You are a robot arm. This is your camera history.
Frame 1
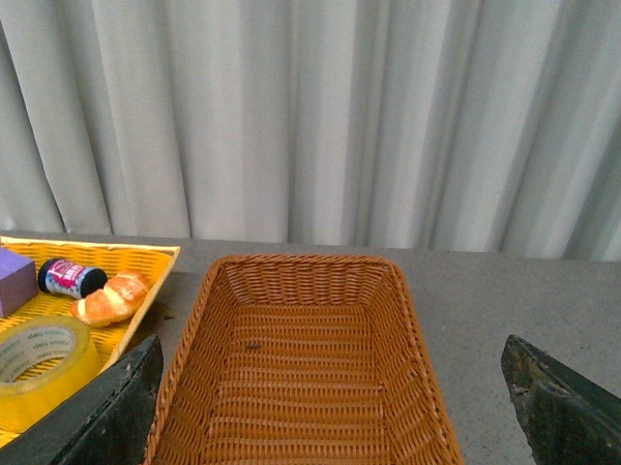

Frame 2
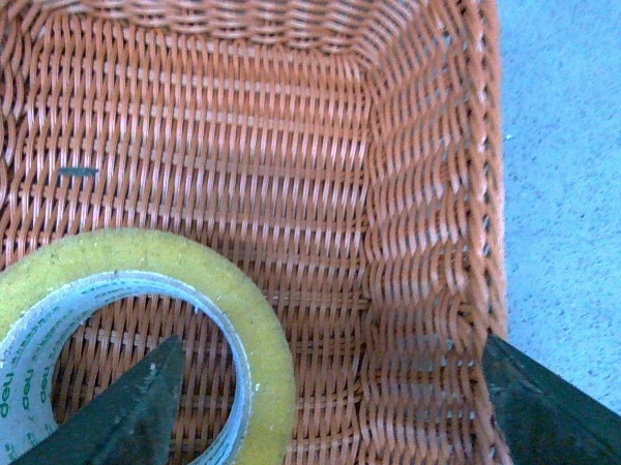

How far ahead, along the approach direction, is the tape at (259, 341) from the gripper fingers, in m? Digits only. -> 0.026
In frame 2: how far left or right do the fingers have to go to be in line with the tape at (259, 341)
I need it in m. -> 0.018 left
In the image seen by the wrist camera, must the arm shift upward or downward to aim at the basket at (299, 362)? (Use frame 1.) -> down
